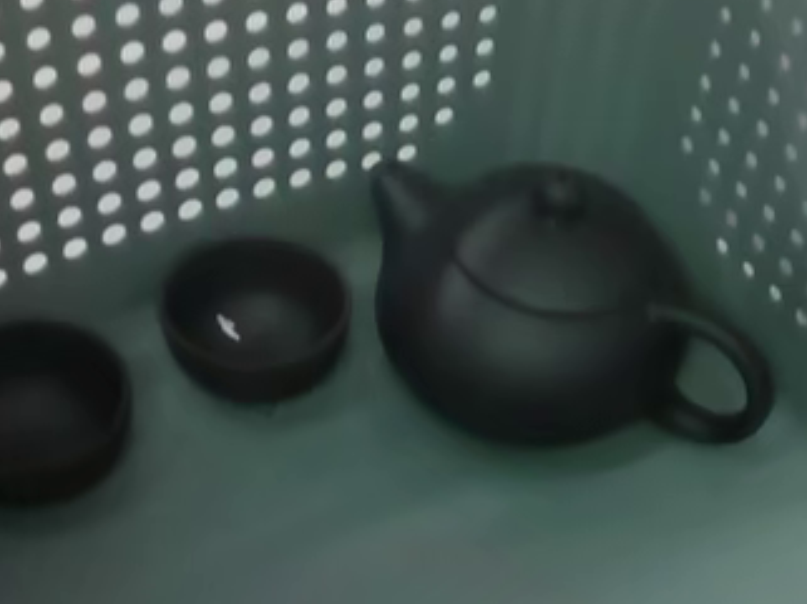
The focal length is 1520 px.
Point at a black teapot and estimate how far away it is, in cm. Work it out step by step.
Location: (539, 318)
Opposite edges: (573, 169), (573, 441)
Apparent span = 441 − 169 = 272 px
Physical span ≈ 7.3 cm
Distance from the camera = focal length × physical span / apparent span = 1520 × 7.3 / 272 = 40.8 cm
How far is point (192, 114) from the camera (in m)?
0.377
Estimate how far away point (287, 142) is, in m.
0.402
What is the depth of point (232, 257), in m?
0.413
